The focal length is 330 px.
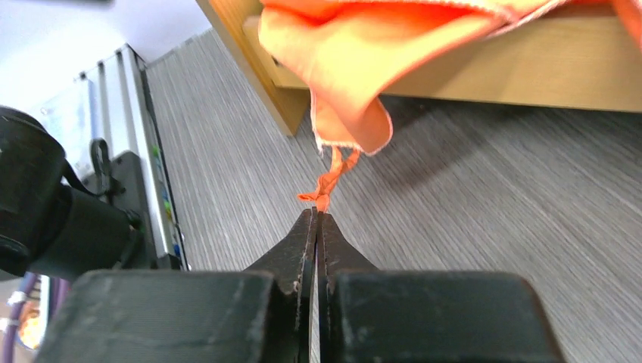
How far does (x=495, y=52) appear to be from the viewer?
15.0 centimetres

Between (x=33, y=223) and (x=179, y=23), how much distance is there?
1.210 feet

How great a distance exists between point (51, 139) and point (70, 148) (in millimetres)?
206

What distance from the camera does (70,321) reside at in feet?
0.103

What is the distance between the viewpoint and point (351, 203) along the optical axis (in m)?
0.232

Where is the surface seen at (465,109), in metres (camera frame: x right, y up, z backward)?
(0.105, 0.054, -0.239)

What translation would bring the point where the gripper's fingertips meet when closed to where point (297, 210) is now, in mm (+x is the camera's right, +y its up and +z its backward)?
(-16, -4, -95)

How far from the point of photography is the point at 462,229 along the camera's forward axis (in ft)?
0.659

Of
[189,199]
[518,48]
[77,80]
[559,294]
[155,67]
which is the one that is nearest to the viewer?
[518,48]

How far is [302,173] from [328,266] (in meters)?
0.178

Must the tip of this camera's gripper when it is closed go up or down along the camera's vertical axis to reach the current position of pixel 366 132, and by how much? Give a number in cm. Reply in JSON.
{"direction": "up", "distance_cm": 4.0}

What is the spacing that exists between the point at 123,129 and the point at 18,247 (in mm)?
213

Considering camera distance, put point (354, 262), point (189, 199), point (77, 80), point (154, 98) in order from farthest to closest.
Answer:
point (77, 80), point (154, 98), point (189, 199), point (354, 262)

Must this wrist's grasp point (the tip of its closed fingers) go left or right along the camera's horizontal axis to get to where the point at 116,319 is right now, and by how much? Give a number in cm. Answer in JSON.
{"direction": "left", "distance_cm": 1.7}

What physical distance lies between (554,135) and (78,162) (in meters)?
0.435

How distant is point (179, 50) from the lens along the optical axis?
402 mm

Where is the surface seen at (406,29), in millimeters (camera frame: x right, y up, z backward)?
(31, 58, -122)

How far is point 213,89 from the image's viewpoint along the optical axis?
34.4 centimetres

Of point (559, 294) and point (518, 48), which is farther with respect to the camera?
point (559, 294)

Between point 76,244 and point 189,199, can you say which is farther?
point 189,199

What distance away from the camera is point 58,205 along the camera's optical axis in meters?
0.211

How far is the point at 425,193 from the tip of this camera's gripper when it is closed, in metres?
0.100

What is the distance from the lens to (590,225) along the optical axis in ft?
0.591

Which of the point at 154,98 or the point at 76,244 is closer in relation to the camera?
the point at 76,244

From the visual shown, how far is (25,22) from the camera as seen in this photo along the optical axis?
1.269ft

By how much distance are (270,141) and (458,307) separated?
263 mm

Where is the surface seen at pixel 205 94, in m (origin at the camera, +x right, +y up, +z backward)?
(-0.124, 0.093, -0.344)
